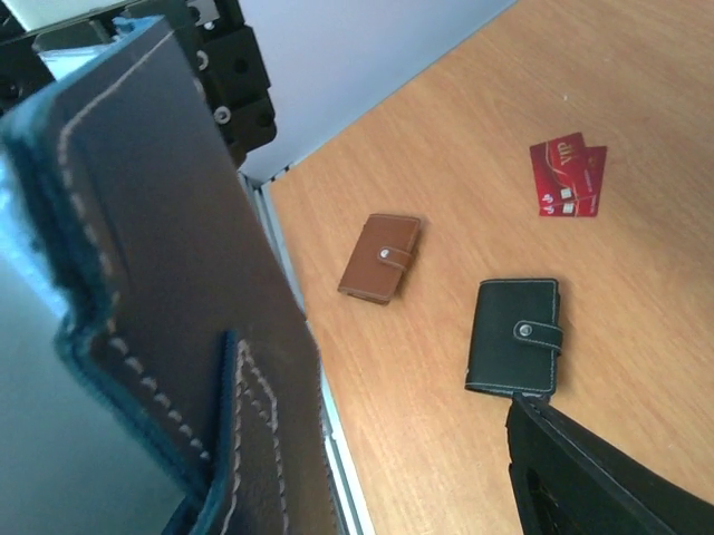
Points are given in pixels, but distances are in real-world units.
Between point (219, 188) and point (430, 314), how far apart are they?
39.6 centimetres

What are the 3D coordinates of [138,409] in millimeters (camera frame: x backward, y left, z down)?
(-44, 22, 15)

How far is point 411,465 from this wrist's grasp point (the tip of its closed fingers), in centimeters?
34.6

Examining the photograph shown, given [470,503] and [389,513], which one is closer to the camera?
[470,503]

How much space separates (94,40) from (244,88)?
2.48 inches

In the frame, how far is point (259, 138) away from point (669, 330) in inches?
13.74

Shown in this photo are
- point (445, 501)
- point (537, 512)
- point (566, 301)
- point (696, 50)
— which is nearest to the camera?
point (537, 512)

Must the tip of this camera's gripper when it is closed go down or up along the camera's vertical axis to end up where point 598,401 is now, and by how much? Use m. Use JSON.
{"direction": "down", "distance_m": 0.077}

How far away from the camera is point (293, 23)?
1.985 feet

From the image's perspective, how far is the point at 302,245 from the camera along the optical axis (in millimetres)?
606

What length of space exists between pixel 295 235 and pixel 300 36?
0.28m

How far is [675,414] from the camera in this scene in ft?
1.06

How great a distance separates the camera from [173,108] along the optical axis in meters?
0.07

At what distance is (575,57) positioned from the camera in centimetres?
51.5

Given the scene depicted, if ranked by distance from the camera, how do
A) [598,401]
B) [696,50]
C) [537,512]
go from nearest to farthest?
[537,512]
[598,401]
[696,50]

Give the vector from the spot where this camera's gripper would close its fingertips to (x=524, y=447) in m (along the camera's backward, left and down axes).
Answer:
(0.009, -0.033, 0.003)

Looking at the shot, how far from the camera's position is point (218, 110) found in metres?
0.18

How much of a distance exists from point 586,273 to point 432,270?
15.2 centimetres

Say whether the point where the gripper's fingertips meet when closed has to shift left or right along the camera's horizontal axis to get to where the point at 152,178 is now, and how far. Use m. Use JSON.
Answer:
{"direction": "left", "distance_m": 0.028}

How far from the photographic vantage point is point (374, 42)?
0.66 metres

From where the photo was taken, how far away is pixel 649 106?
441 mm

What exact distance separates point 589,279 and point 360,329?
23.7cm

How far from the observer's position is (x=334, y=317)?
52.3 cm

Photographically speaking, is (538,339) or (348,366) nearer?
(538,339)

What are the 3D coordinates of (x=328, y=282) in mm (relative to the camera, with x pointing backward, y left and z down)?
(-551, 32, 23)

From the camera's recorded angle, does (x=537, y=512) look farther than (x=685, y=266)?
No

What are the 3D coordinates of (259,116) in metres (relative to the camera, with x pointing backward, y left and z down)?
(-0.195, 0.042, -0.066)
